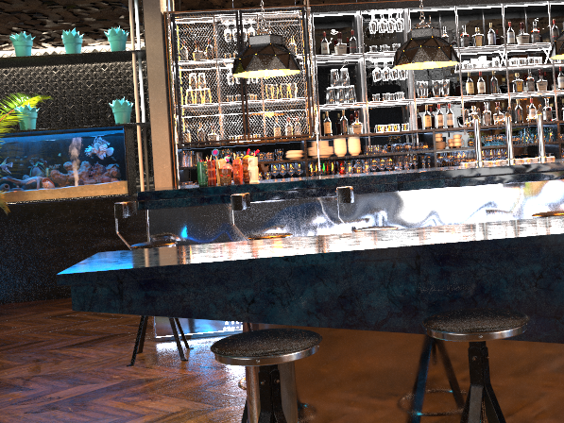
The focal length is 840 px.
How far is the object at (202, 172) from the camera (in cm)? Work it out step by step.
Edge pixels: (201, 159), (202, 186)
True size: about 21.6 cm
Size in the image = sqrt((202 - 201)^2 + (186 - 159)^2) = 27 px
Distance = focal length * true size / size in the image = 840 * 21.6 / 27 = 672.0 cm
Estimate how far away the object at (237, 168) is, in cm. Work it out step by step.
Edge pixels: (237, 155), (238, 184)
True size: about 24.5 cm
Size in the image = sqrt((238 - 237)^2 + (184 - 155)^2) = 29 px
Distance = focal length * true size / size in the image = 840 * 24.5 / 29 = 709.7 cm
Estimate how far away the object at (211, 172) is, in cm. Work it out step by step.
Edge pixels: (210, 158), (212, 186)
True size: about 23.0 cm
Size in the image = sqrt((212 - 210)^2 + (186 - 158)^2) = 28 px
Distance = focal length * true size / size in the image = 840 * 23.0 / 28 = 690.0 cm
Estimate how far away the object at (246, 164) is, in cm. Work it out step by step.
Edge pixels: (247, 150), (248, 183)
True size: about 27.0 cm
Size in the image = sqrt((248 - 247)^2 + (183 - 150)^2) = 33 px
Distance = focal length * true size / size in the image = 840 * 27.0 / 33 = 687.3 cm
